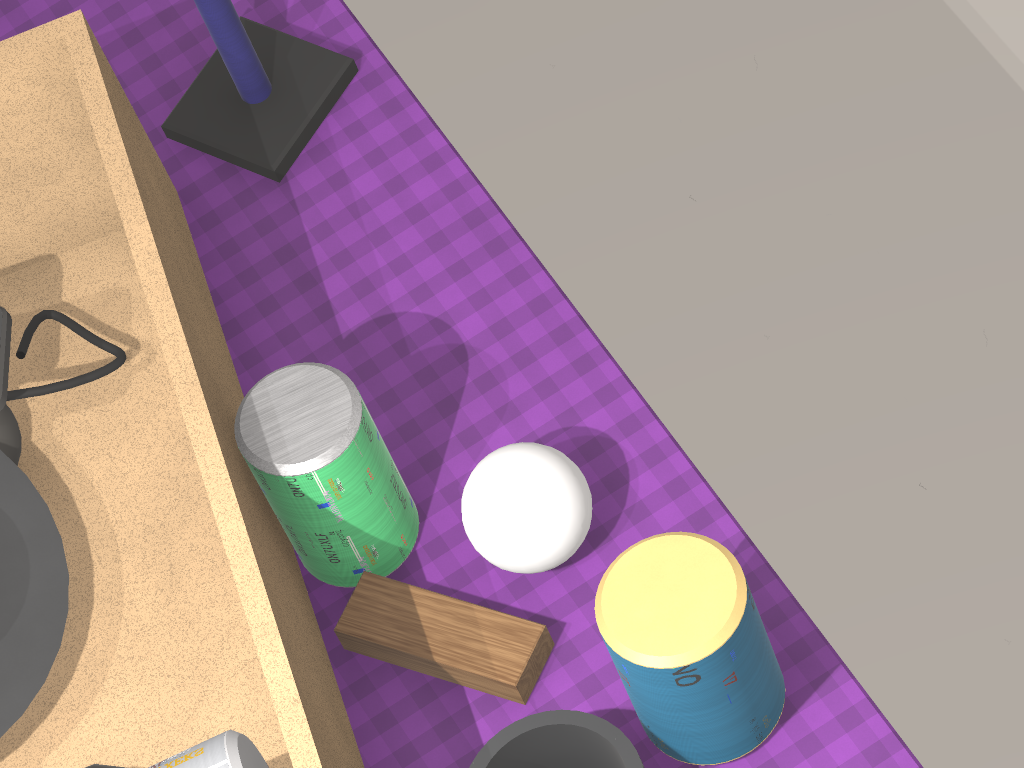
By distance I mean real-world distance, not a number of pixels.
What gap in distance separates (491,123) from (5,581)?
3.541 feet

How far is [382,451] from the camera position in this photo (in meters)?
2.125

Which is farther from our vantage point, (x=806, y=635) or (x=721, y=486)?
(x=721, y=486)

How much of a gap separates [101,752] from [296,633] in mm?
167

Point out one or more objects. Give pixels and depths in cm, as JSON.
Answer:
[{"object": "can", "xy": [690, 647], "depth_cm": 198.6}]

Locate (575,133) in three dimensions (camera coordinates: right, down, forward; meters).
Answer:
(0.047, -0.187, 3.148)

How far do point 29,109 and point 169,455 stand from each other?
7.80 inches

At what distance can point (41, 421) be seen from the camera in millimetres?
2279

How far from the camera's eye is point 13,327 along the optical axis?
2318 millimetres

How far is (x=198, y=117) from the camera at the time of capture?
2.350 m

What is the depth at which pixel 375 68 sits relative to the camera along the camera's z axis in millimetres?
2359

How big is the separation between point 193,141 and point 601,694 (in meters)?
0.436

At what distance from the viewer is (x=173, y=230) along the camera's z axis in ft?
7.330

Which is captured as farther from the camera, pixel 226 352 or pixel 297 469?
pixel 226 352

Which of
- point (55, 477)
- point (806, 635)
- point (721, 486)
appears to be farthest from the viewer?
point (721, 486)

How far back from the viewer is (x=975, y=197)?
3033 millimetres

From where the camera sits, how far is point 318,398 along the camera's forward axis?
2.097 metres

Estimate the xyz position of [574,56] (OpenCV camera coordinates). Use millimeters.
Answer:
(47, -248, 3187)
